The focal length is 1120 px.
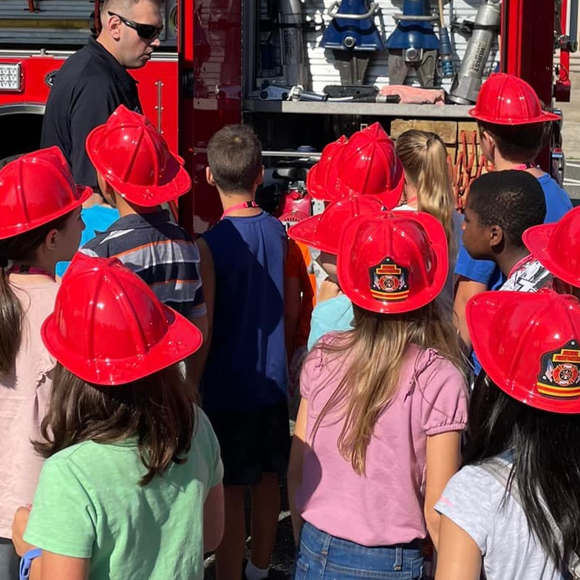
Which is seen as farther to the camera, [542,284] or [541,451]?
[542,284]

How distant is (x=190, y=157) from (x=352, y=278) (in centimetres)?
288

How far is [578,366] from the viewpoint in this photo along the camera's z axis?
185 cm

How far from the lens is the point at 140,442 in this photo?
1.96 meters

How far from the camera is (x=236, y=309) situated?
3337 mm

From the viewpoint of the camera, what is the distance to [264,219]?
3354 mm

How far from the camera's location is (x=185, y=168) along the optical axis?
4963 mm

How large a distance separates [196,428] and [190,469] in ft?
0.28

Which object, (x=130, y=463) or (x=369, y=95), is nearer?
(x=130, y=463)

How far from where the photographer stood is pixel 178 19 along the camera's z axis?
4823 millimetres

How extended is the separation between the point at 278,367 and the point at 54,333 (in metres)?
1.48

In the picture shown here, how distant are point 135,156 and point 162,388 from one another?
116cm

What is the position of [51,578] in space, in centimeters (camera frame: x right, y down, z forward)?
(-39, 47, 188)

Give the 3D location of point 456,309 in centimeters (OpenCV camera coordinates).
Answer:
(49, 6, 334)

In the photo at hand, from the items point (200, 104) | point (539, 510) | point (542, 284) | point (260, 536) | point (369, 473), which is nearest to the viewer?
point (539, 510)

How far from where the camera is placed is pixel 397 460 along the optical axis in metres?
2.33

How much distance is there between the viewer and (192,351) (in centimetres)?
199

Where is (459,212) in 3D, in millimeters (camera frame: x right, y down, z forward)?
(619, -285, 4110)

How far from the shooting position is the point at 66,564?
6.12ft

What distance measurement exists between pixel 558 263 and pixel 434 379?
0.36m

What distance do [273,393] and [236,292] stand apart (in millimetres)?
322

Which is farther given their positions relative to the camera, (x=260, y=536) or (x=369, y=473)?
(x=260, y=536)

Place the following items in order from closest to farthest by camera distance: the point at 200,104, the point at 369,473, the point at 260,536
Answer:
the point at 369,473, the point at 260,536, the point at 200,104
